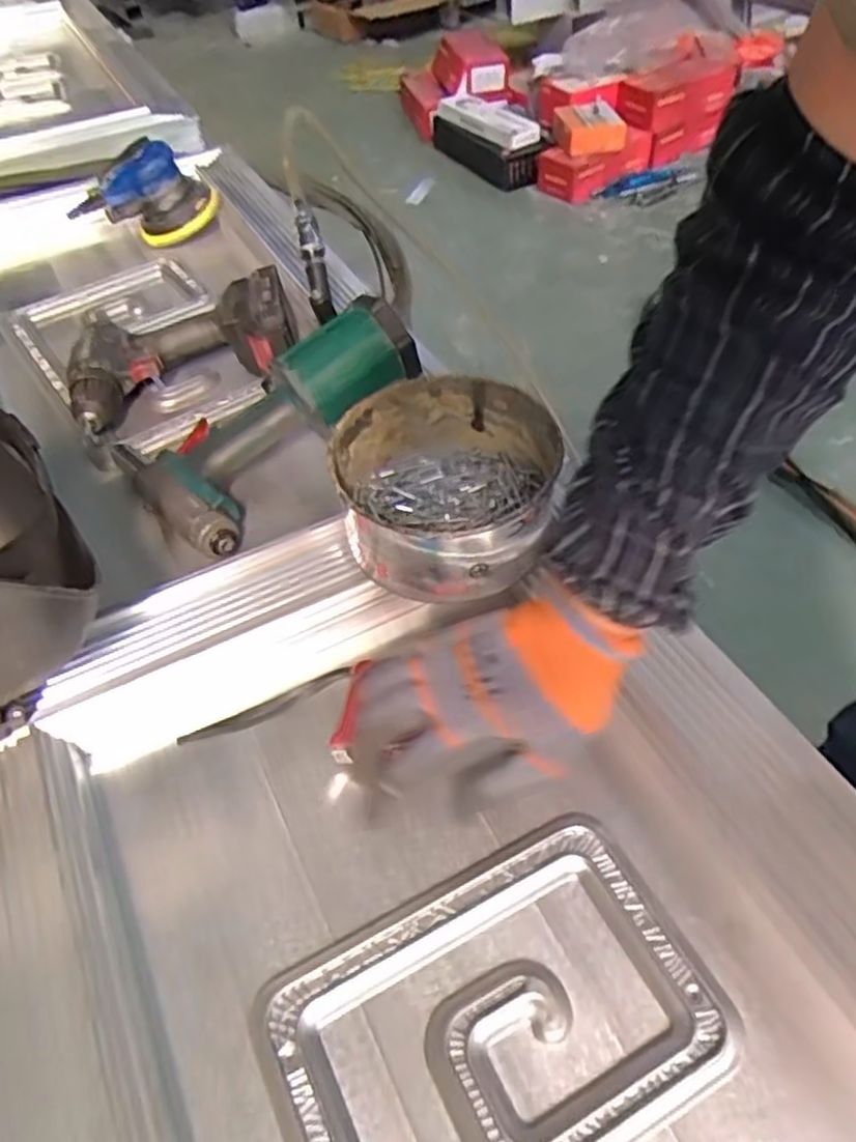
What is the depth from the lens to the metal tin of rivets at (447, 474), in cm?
58.4
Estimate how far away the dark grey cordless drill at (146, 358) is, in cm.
78.5
